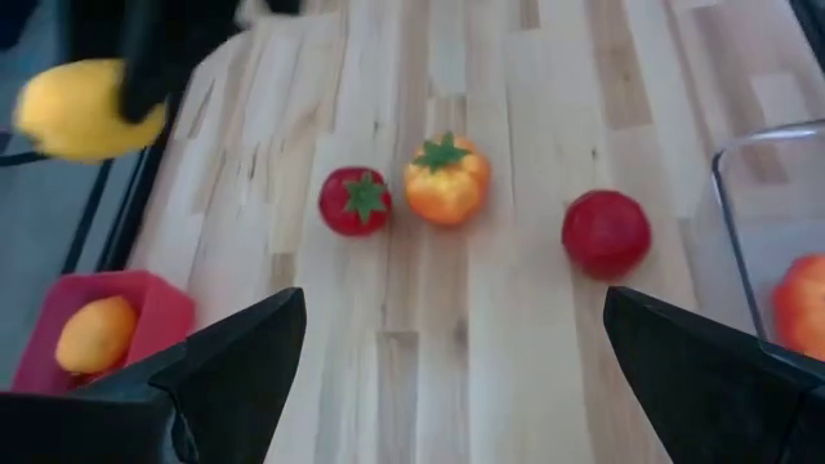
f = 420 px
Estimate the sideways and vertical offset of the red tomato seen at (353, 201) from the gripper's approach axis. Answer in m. You'd move 0.066 m left and 0.041 m down.
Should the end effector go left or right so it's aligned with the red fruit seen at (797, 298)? Right.
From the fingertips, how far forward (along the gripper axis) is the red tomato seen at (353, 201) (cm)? Roughly 25.7 cm.
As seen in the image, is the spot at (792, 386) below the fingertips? Yes.
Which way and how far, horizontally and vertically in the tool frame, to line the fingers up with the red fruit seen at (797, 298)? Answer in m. Move 0.228 m right and 0.070 m down.
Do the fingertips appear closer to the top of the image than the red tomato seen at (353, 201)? No.
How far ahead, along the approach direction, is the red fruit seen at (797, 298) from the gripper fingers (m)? Estimated 0.135 m.
